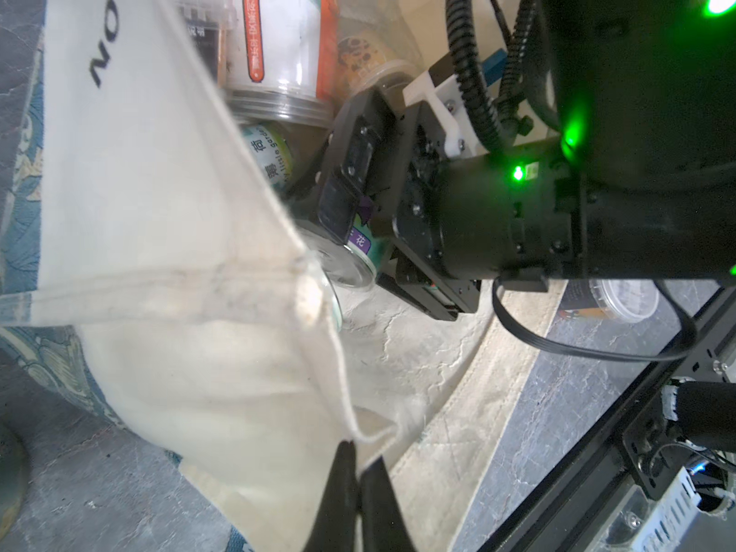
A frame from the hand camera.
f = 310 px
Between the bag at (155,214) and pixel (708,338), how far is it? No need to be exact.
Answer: Roughly 0.61 m in a straight line.
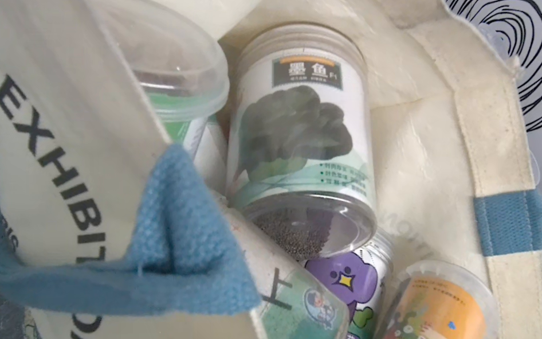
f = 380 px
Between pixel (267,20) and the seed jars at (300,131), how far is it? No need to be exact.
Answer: Roughly 0.06 m in a straight line.
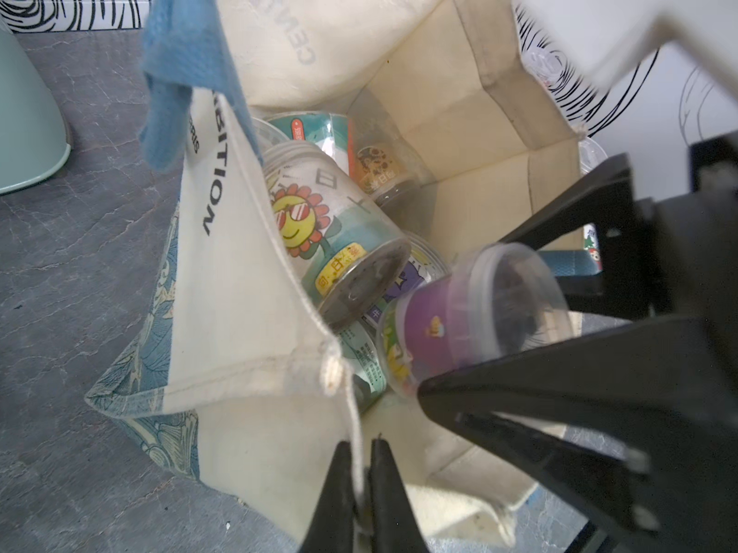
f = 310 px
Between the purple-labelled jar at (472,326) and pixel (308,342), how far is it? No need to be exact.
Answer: Roughly 0.06 m in a straight line.
